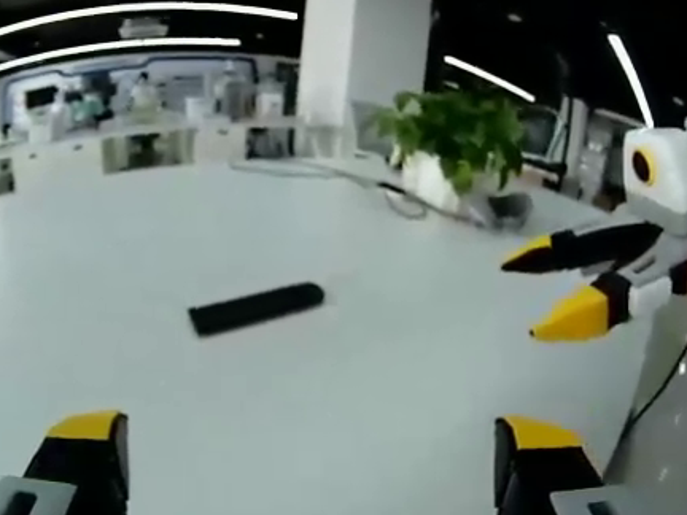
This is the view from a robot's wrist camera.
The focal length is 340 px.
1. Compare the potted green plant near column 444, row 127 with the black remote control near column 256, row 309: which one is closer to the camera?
The black remote control sits closer.
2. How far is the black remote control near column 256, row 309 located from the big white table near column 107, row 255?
274 mm
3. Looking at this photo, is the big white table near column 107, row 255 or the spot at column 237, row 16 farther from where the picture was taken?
Probably the spot at column 237, row 16.
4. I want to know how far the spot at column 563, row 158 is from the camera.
Looks like 1644 mm.
